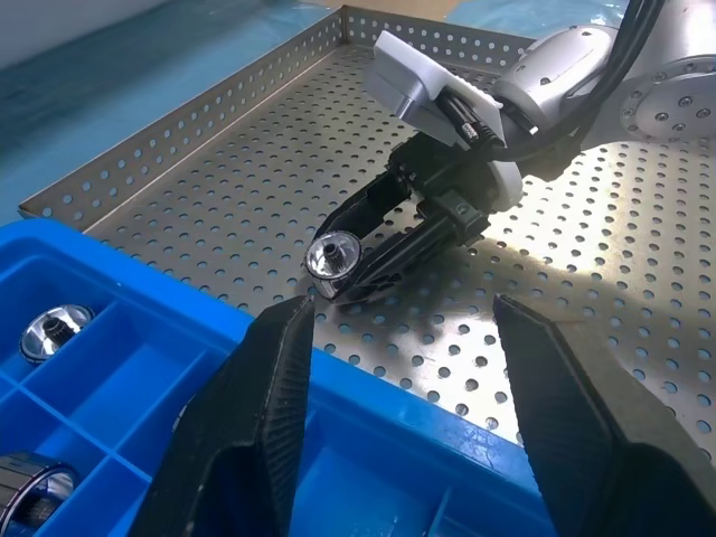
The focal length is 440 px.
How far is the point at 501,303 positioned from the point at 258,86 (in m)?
0.378

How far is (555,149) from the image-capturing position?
228mm

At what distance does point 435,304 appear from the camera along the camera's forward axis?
0.250 meters

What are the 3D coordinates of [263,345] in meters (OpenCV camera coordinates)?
(-0.017, 0.013, 0.078)

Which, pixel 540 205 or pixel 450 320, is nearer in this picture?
pixel 450 320

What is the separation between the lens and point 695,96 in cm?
20.0

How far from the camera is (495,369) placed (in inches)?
8.79

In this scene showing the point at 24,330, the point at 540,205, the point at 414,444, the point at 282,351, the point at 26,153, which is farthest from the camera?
the point at 26,153

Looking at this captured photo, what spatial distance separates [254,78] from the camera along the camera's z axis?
0.402m

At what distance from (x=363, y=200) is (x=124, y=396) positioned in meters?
0.163

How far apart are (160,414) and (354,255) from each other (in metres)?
0.123

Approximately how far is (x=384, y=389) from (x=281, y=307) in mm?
73

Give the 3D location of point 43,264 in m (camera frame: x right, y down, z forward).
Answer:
(-0.159, -0.003, 0.217)

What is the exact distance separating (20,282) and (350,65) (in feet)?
1.223

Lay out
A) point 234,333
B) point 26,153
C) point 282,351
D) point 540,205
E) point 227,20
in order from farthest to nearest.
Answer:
point 227,20 → point 26,153 → point 540,205 → point 234,333 → point 282,351

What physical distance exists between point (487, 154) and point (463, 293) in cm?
9.3

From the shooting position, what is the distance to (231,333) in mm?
172

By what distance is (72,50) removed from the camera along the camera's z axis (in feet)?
1.607

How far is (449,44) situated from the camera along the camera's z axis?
456 mm

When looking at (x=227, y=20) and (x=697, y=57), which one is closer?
(x=697, y=57)

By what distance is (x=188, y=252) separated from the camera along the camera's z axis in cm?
28.1

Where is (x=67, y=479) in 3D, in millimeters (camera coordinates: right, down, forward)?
(-113, 81, 166)

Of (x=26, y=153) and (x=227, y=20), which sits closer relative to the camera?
(x=26, y=153)
